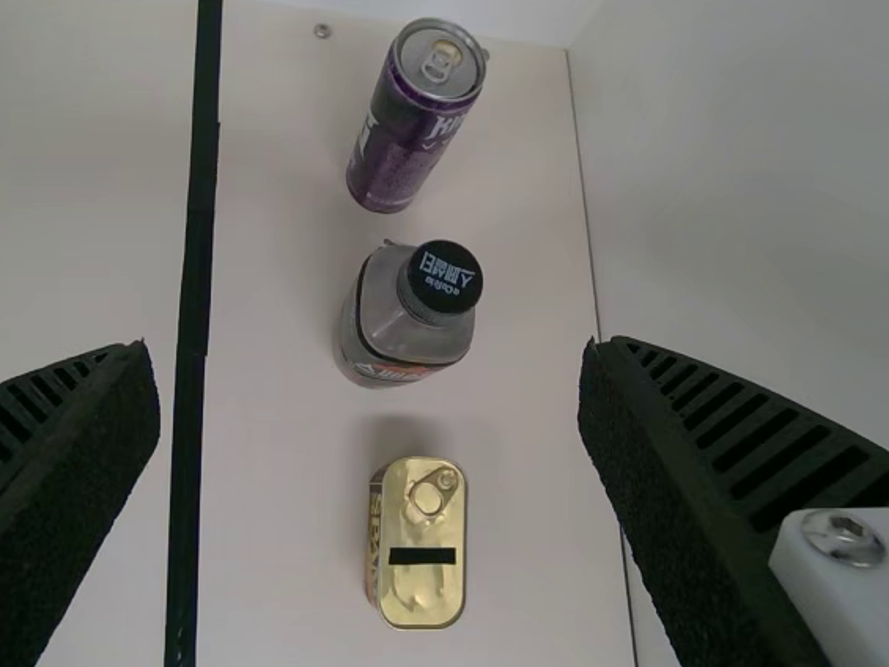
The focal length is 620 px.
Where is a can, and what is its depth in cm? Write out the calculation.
Location: (431, 81)
Edges: (371, 102), (455, 131)
Apparent size = √((455 − 371)² + (131 − 102)²) = 89 px
Actual size ≈ 5.3 cm
Depth = focal length × actual size / apparent size = 620 × 5.3 / 89 = 36.9 cm
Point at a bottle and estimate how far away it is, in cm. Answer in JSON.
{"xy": [406, 329], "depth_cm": 31.8}
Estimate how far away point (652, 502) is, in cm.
8.5
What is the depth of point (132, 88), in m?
0.451
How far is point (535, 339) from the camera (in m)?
0.487
